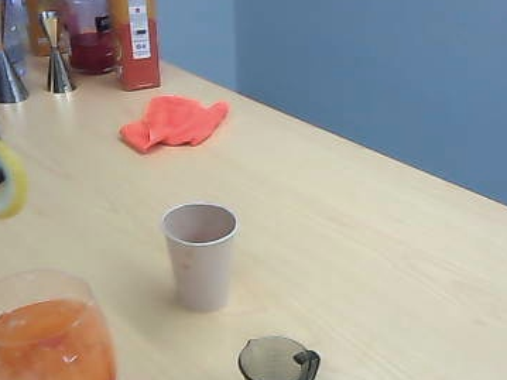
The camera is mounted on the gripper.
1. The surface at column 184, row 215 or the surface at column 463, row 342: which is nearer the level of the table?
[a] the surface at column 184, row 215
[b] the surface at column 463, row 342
[b] the surface at column 463, row 342
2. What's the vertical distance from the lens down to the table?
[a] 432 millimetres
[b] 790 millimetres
[a] 432 millimetres
